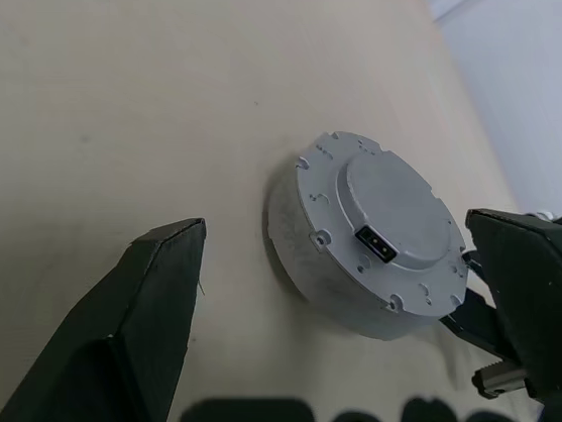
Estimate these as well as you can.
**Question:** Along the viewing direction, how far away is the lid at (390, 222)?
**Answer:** 14.5 centimetres

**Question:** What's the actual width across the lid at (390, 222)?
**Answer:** 7.8 centimetres

